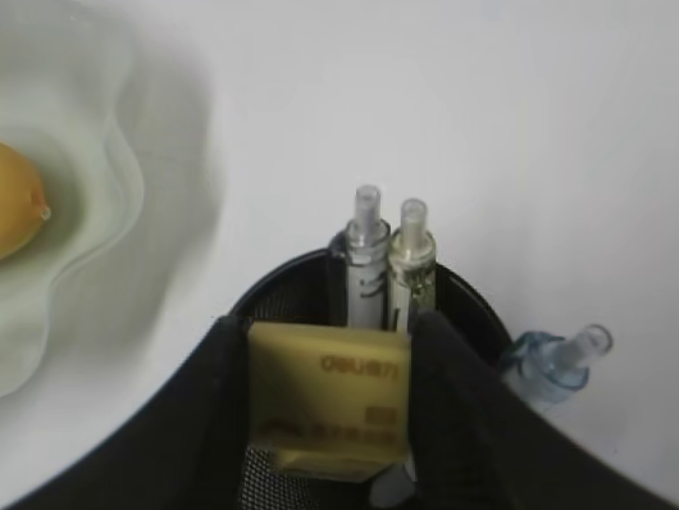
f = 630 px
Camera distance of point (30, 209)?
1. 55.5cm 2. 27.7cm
2
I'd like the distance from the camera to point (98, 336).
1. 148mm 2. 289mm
2
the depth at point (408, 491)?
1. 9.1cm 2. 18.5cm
2
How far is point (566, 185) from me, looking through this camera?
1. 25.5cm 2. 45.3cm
1
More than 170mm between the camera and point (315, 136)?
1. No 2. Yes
2
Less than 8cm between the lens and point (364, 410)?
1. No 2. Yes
1
